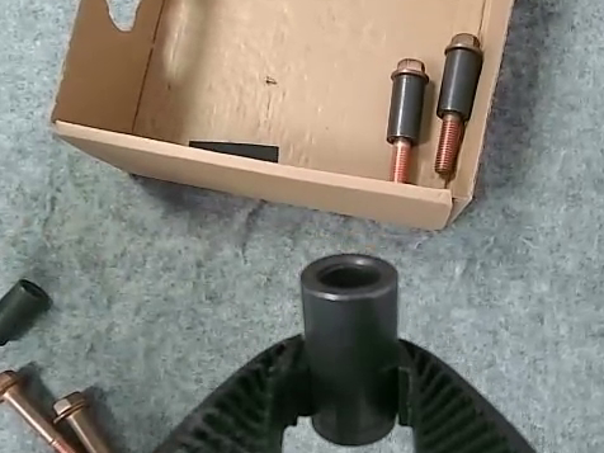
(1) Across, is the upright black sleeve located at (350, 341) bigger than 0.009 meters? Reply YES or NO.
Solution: YES
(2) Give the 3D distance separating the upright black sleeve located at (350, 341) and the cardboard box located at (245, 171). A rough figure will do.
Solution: 16 centimeters
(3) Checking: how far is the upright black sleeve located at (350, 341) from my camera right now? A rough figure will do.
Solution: Somewhere near 12 centimeters.
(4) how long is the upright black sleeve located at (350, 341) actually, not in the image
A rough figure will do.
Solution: 4 centimeters, roughly.
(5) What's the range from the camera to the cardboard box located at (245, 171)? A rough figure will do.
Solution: It's about 26 centimeters away.
